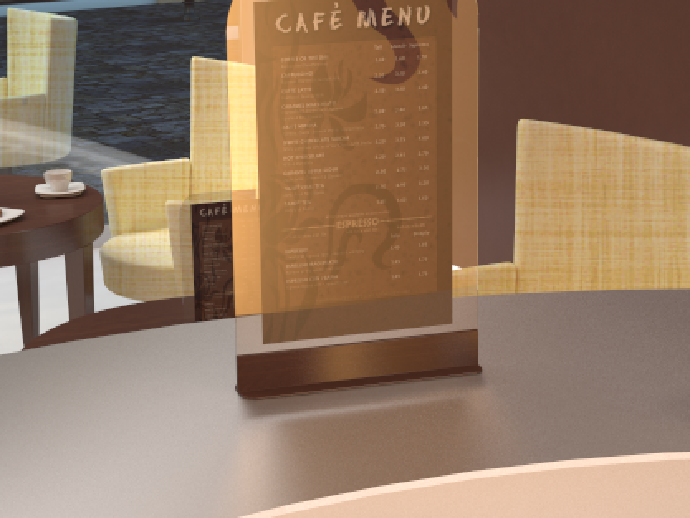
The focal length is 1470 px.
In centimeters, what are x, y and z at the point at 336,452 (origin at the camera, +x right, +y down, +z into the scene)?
(-1, 17, 133)

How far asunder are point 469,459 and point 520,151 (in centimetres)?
229

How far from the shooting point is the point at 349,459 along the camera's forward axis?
1.32 m

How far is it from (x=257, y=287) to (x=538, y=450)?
32 cm

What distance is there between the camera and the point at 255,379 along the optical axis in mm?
1479

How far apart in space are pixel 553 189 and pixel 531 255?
166 millimetres

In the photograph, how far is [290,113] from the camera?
1.43 metres

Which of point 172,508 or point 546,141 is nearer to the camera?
point 172,508

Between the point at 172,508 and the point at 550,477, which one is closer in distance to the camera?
the point at 172,508

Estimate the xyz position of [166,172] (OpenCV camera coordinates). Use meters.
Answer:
(-0.60, -0.29, 4.91)

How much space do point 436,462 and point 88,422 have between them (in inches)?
13.2

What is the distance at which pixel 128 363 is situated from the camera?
5.15 feet

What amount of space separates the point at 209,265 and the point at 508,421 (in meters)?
1.50

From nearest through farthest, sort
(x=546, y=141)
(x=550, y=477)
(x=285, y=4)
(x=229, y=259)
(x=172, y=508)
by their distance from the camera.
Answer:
(x=172, y=508)
(x=550, y=477)
(x=285, y=4)
(x=229, y=259)
(x=546, y=141)

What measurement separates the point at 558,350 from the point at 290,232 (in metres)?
0.34

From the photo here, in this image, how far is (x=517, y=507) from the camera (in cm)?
131

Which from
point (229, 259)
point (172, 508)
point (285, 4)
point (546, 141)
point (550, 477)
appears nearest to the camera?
point (172, 508)

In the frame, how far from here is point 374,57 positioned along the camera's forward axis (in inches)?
56.8

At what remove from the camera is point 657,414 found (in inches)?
56.1

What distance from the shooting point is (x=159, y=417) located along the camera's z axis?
55.7 inches

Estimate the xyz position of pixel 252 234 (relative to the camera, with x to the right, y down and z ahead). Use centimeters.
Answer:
(-9, -2, 144)

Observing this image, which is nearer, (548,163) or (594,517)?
(594,517)

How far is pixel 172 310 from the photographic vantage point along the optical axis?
3218 millimetres
